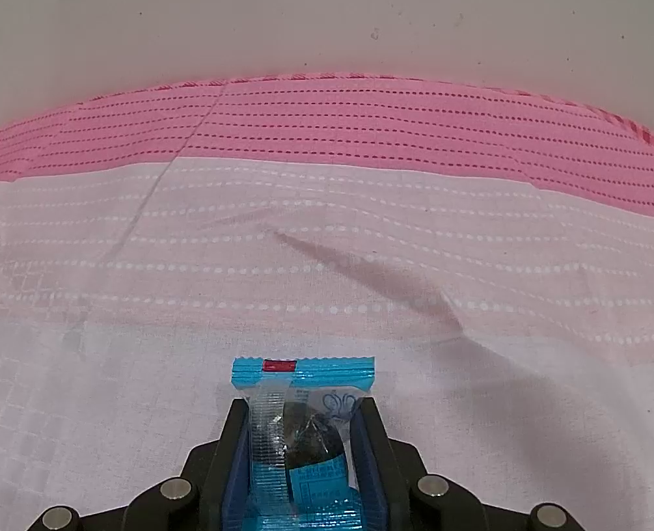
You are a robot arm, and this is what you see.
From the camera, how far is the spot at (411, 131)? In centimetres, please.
27.0 centimetres
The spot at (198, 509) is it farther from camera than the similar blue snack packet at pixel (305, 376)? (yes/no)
no
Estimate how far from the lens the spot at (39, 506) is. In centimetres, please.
8.8 centimetres
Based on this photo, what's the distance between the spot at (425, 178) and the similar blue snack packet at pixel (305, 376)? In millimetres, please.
156 millimetres
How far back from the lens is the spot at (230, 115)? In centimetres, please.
28.3 centimetres
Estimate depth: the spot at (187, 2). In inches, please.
11.3 inches
